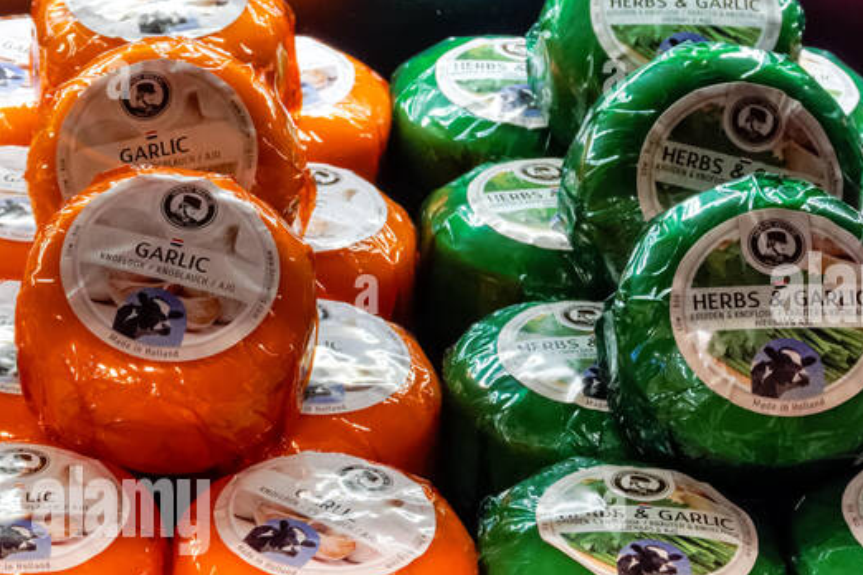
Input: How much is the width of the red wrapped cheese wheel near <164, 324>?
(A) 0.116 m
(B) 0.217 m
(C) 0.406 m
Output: (A) 0.116 m
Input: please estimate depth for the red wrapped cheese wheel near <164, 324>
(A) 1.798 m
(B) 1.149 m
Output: (B) 1.149 m
